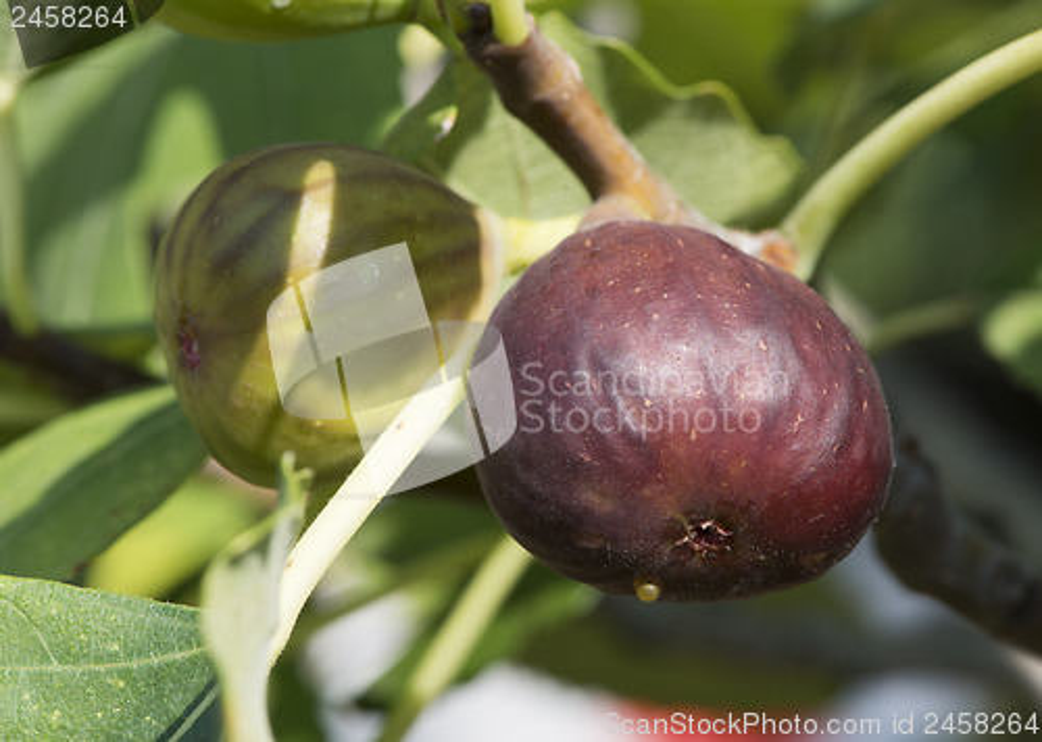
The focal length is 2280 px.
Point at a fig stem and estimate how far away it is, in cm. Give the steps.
Pixel: (357, 503)
Edge pixels: (271, 663), (451, 386)
Span in pixels = √((451 − 271)² + (663 − 386)²) = 330 px
Real span ≈ 3.5 cm
Depth = focal length × real span / span in pixels = 2280 × 3.5 / 330 = 24.2 cm
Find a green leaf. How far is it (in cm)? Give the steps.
Pixel: (634, 103)
Edge pixels: (397, 128), (797, 157)
Span in pixels = √((797 − 397)² + (157 − 128)²) = 401 px
Real span ≈ 6.1 cm
Depth = focal length × real span / span in pixels = 2280 × 6.1 / 401 = 34.7 cm
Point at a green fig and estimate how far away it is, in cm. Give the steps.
Pixel: (271, 261)
Edge pixels: (184, 407), (413, 169)
Span in pixels = √((413 − 184)² + (407 − 169)²) = 330 px
Real span ≈ 4.0 cm
Depth = focal length × real span / span in pixels = 2280 × 4.0 / 330 = 27.6 cm
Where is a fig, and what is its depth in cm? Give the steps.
Pixel: (682, 417)
Edge pixels: (494, 309), (870, 526)
Span in pixels = √((870 − 494)² + (526 − 309)²) = 434 px
Real span ≈ 4.7 cm
Depth = focal length × real span / span in pixels = 2280 × 4.7 / 434 = 24.7 cm
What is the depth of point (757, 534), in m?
0.247
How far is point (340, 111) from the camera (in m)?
0.403
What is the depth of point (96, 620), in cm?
25.8
